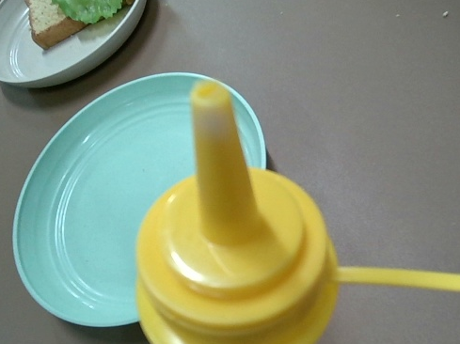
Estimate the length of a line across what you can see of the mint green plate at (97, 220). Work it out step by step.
Physical span: about 19.2 cm
Opposite edges: (57, 315), (146, 77)
Apparent span = sqrt((146 - 57)^2 + (315 - 77)^2) = 254 px
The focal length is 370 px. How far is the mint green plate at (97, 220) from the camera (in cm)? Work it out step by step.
Distance from the camera = focal length * physical span / apparent span = 370 * 19.2 / 254 = 28.0 cm
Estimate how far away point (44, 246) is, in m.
0.269
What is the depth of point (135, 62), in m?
0.352
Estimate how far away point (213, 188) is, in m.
0.062
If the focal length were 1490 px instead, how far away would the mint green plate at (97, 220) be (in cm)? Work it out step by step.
Distance from the camera = focal length * physical span / apparent span = 1490 * 19.2 / 254 = 112.6 cm
